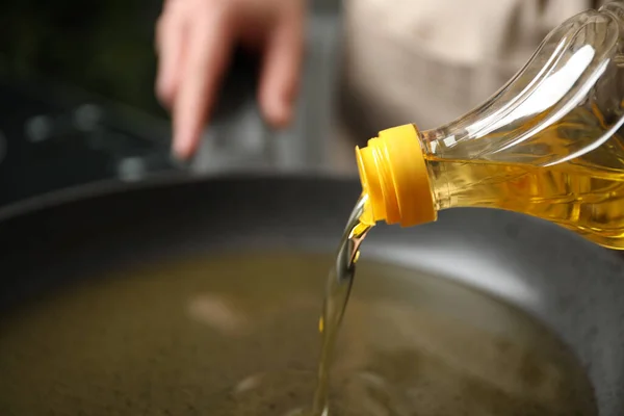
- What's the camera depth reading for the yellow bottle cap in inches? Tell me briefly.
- Somewhere near 13.5in.
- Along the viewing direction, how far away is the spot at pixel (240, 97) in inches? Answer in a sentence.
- The camera is 20.2in from the spot at pixel (240, 97).
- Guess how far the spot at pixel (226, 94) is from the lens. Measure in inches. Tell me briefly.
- Looks like 20.1in.
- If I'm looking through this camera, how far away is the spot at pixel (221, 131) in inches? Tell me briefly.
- Close to 19.8in.
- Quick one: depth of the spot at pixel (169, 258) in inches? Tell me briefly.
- Approximately 19.1in.
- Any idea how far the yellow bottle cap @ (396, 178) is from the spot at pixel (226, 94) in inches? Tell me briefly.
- Around 7.3in.
